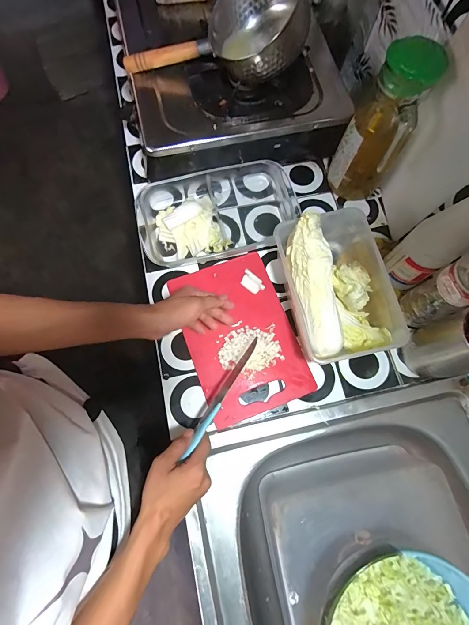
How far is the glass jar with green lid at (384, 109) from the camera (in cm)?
53.1
